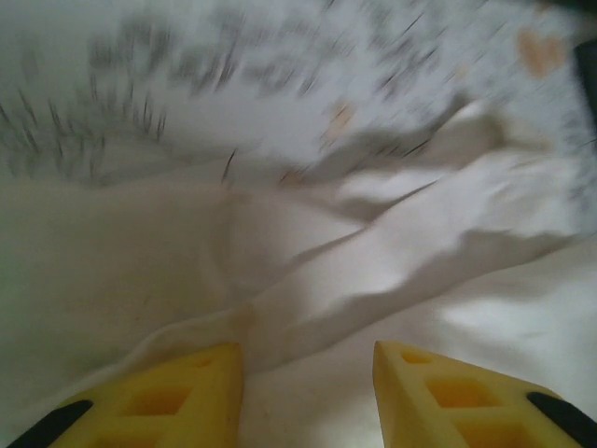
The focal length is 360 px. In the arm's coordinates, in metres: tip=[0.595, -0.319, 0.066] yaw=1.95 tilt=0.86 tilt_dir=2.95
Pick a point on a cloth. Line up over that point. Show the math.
Cloth: at (449, 251)
Going straight down, the gripper lands at: (264, 349)
Error right in the image ≈ 0.098 m
Error up in the image ≈ 0.040 m
Image right, in the arm's axes = (cos(yaw), sin(yaw)) = (cos(1.95), sin(1.95)) = (-0.370, 0.929)
Image up, in the arm's axes = (-sin(yaw), cos(yaw)) = (-0.929, -0.370)
Move = error right × image right + error up × image up = 0.098 × (-0.370, 0.929) + 0.040 × (-0.929, -0.370) = (-0.073, 0.076) m
Target = tip + move = (0.595, -0.319) + (-0.073, 0.076) = (0.522, -0.243) m
Length of the move = √((-0.073)² + 0.076²) = 0.105 m
Lined up before moving (within 0.02 m)? 0.105 ≥ 0.02, so no
